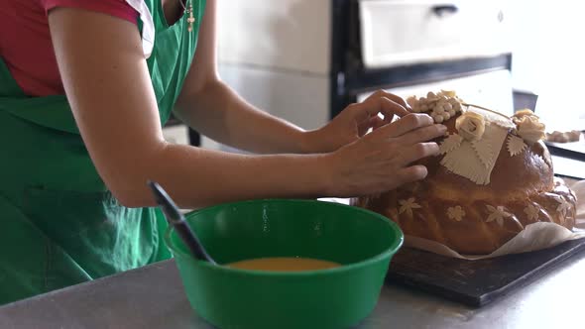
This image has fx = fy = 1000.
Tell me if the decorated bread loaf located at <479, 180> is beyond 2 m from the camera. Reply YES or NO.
NO
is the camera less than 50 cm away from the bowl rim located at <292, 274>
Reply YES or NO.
NO
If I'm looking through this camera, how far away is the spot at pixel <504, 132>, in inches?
49.2
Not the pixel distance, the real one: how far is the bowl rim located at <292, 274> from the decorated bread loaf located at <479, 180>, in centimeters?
34.5
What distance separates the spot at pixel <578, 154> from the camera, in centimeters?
158.3
